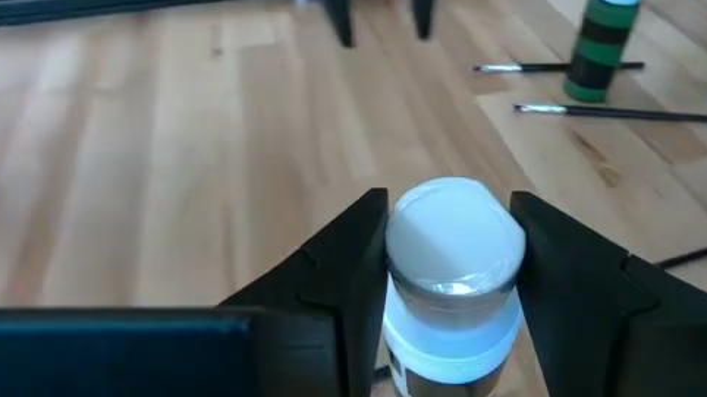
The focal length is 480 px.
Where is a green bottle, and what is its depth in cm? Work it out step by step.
Location: (613, 5)
Edge pixels: (583, 20), (629, 36)
Span in the image = sqrt((629 - 583)**2 + (36 - 20)**2) = 49 px
Actual span ~ 3.1 cm
Depth = focal length * actual span / span in the image = 480 * 3.1 / 49 = 30.4 cm
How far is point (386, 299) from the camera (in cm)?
10.7
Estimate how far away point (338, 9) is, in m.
0.135
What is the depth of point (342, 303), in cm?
6.1
